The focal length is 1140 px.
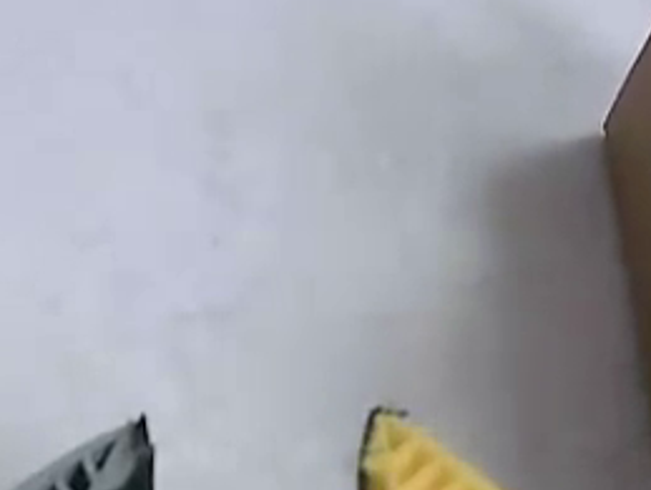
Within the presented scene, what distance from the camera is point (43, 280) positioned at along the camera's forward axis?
0.885 feet

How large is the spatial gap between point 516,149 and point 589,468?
0.095m

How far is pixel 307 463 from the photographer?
261 mm

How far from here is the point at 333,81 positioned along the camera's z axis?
327 mm

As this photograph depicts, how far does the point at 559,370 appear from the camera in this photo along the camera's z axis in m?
0.291

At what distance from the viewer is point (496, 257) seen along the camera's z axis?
0.306 metres

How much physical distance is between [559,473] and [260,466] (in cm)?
7.2

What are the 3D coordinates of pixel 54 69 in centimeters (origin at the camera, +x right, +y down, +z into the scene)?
(-7.4, -4.8, 30.5)

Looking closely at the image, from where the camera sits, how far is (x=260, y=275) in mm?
286

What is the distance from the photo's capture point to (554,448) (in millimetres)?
279

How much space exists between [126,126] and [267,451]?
96mm

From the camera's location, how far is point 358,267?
0.964 ft

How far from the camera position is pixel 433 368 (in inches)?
11.14

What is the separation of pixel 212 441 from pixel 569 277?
4.29 inches

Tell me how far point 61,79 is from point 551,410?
0.154 meters

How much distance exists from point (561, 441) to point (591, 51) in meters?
0.137

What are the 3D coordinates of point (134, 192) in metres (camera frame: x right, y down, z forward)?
(-0.049, -0.014, 0.289)

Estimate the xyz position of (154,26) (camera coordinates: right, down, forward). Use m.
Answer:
(-0.049, -0.063, 0.324)
